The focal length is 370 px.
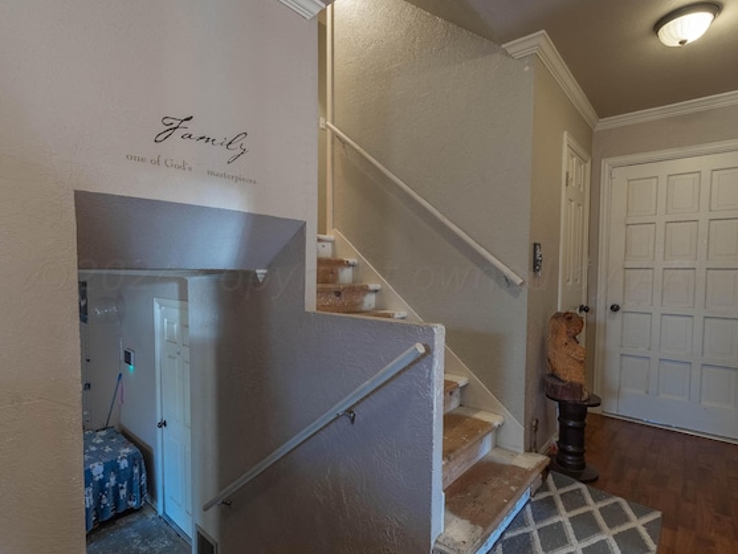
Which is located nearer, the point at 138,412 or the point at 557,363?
the point at 557,363

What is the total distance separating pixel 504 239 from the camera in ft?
6.67

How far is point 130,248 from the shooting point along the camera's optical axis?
1490 millimetres

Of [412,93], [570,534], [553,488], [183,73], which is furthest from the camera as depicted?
[412,93]

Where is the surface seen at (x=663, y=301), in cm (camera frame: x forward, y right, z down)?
(282, 228, 19)

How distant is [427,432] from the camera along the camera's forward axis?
1.32 m

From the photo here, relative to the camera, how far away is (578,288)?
283cm

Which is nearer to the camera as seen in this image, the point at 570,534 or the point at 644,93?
the point at 570,534

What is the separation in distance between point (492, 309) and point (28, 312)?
196 centimetres

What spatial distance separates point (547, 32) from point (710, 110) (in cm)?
170

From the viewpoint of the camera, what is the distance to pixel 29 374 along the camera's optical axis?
41.5 inches

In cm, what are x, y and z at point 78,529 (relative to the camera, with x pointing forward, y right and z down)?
(114, -88, 77)

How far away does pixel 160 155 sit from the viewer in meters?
1.27

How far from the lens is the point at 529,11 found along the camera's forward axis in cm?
175

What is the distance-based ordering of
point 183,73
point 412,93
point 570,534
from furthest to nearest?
point 412,93, point 570,534, point 183,73

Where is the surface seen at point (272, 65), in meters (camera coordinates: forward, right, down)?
(1.56, -0.40, -0.88)

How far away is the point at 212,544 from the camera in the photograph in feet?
8.82

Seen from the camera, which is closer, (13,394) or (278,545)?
(13,394)

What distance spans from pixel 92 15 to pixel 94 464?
3640mm

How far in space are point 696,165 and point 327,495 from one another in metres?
3.32

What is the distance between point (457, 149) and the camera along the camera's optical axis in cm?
222

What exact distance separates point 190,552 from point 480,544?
3.01 m

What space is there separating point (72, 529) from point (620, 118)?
395 centimetres
